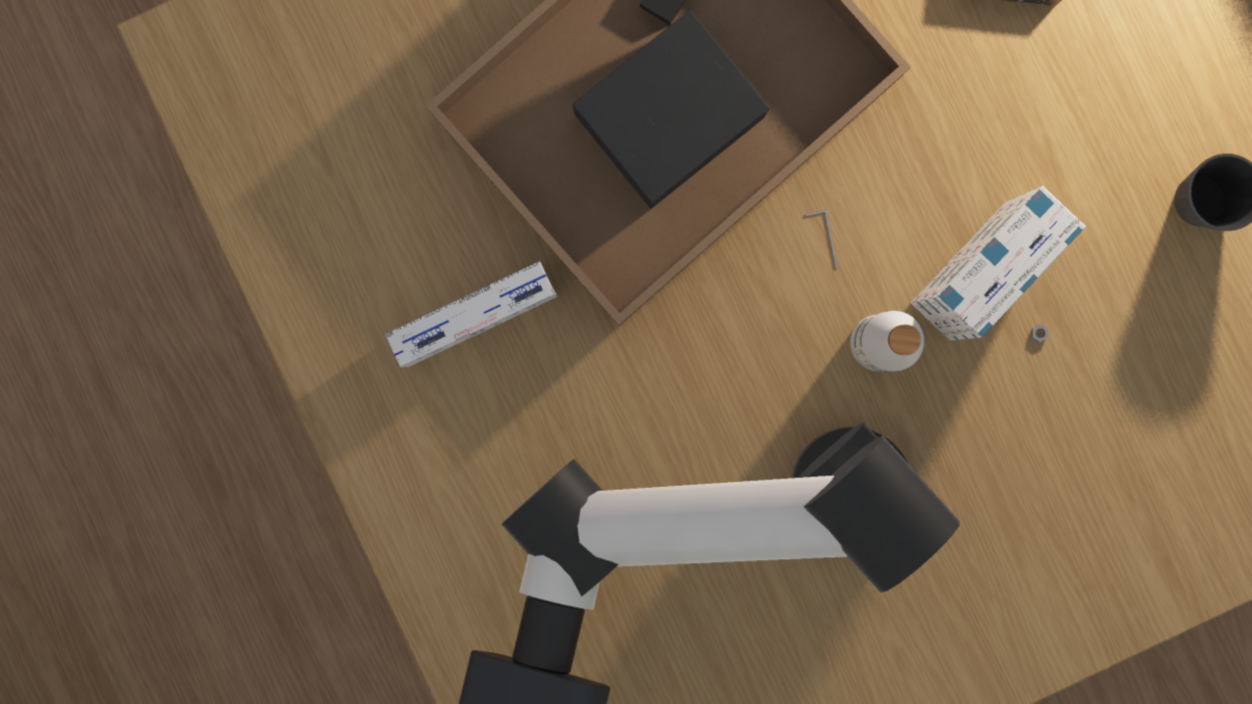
Roughly how far is the cup at (1217, 194) from the hex key at (829, 233) in the actual scene?
Roughly 41 cm.

depth of the box at (470, 315)
Roughly 234 cm.

Work out how far the cup at (1217, 194) is from the camera's viewpoint.
Roughly 243 cm.

how far away is pixel (20, 603) from the camera in this shot
Roughly 314 cm.

When you look at this photo, can you tell me which of the two, pixel (260, 406) or pixel (648, 198), is positioned farther away from the camera that took it?
Pixel (260, 406).

Compute the depth of the hex key at (829, 233) in camera coordinates.
Roughly 243 cm.

I need the actual distance from pixel (648, 198) to the box at (470, 315), not the on-screen one.
Roughly 22 cm.

